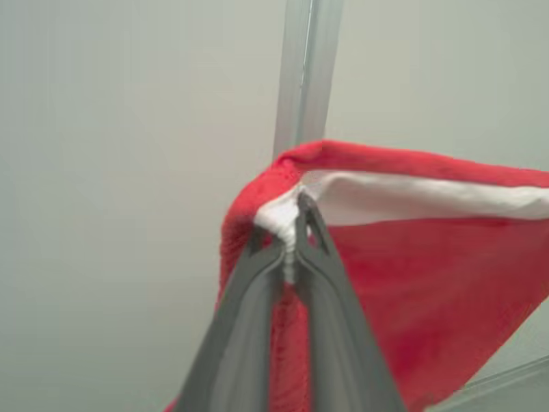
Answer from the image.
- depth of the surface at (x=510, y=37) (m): 0.432
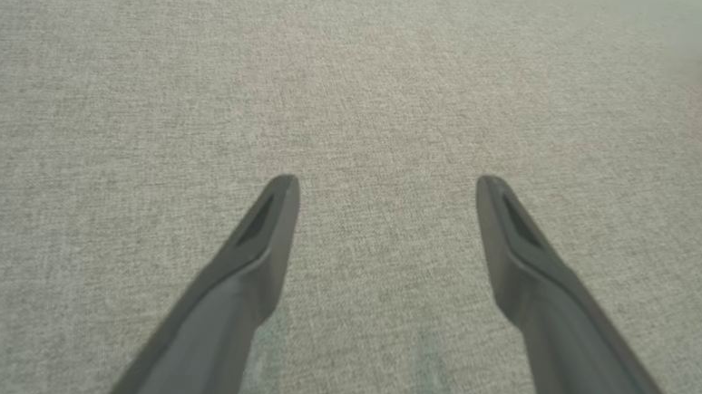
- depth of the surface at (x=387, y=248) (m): 0.156
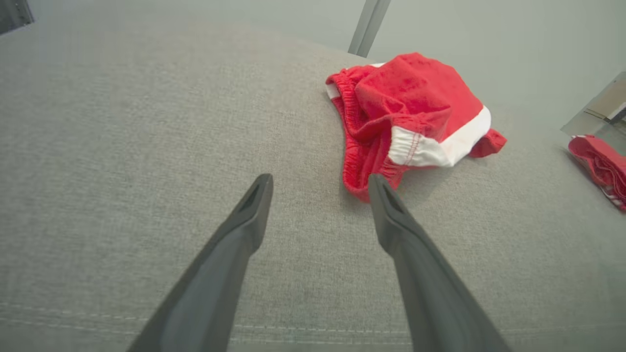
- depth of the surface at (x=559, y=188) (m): 0.308
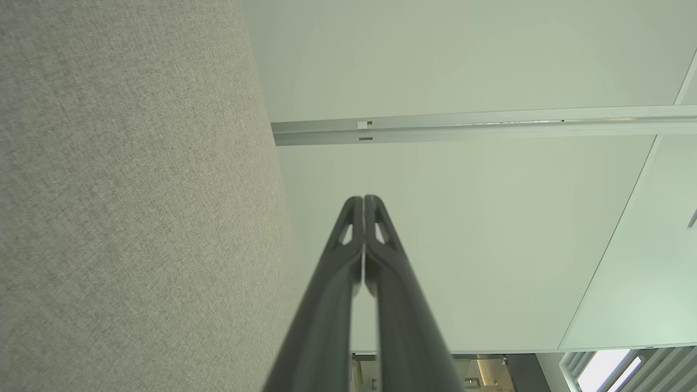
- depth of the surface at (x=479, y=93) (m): 0.654
